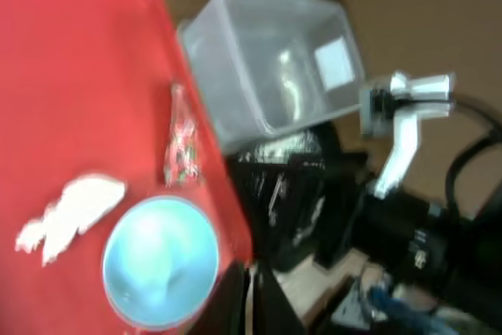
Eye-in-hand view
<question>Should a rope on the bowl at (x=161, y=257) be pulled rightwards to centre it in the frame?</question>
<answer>yes</answer>
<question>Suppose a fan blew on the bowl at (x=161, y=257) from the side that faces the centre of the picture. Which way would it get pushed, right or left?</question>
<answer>left</answer>
